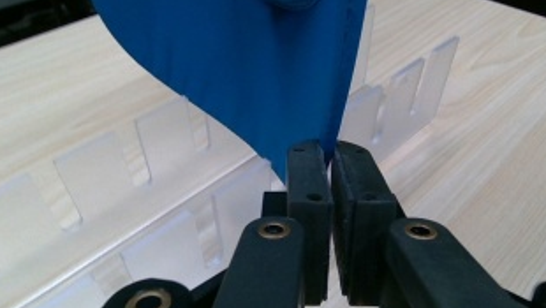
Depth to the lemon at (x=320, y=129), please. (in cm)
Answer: This image doesn't seem to have a lemon in it.
